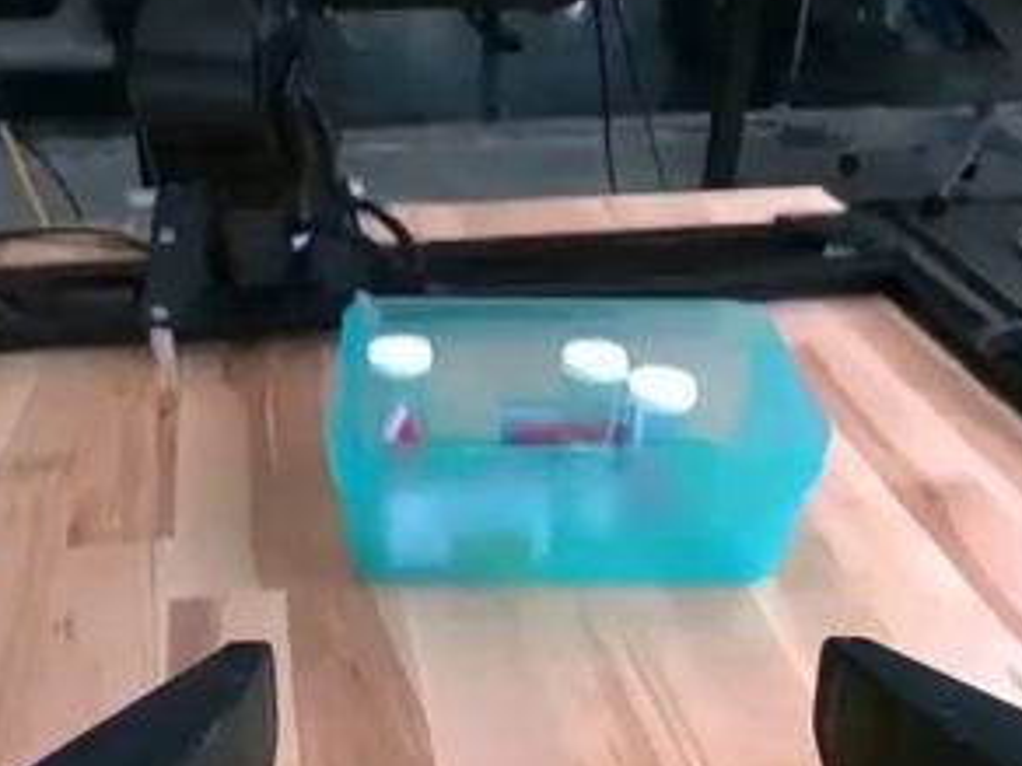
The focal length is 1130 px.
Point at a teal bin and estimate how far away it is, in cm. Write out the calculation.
Position in the image: (519, 470)
Edges: (327, 440), (827, 440)
Span in pixels = 827 - 327 = 500 px
Real span ≈ 17.9 cm
Distance = focal length × real span / span in pixels = 1130 × 17.9 / 500 = 40.5 cm
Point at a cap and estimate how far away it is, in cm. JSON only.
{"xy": [404, 355], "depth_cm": 45.8}
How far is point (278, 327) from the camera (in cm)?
59.3
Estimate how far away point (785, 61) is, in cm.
339.3
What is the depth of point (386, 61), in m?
3.324
